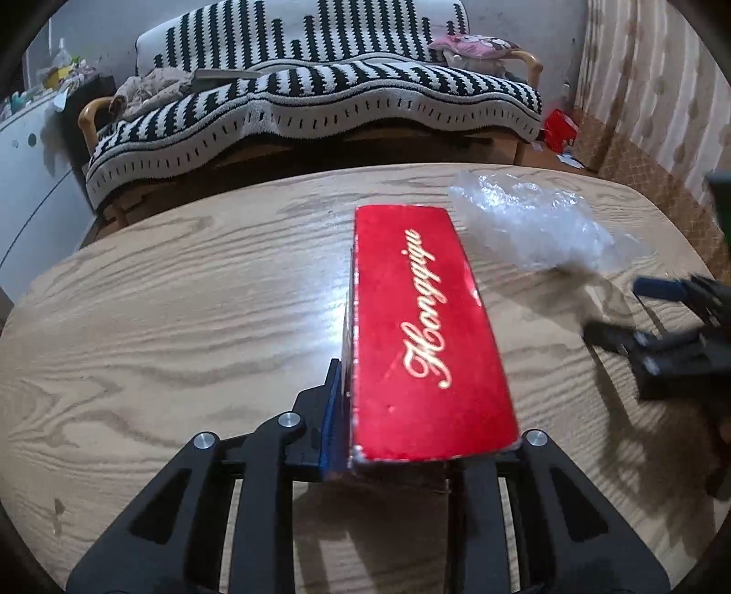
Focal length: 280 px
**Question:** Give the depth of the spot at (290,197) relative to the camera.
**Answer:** 226 millimetres, roughly.

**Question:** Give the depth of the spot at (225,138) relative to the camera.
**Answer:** 599 millimetres, roughly.

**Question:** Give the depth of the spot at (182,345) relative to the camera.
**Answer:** 137 millimetres, roughly.

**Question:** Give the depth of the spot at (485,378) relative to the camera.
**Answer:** 64 millimetres, roughly.

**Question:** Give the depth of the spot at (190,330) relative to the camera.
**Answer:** 144 millimetres, roughly.

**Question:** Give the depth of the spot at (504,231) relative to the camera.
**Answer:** 157 millimetres, roughly.

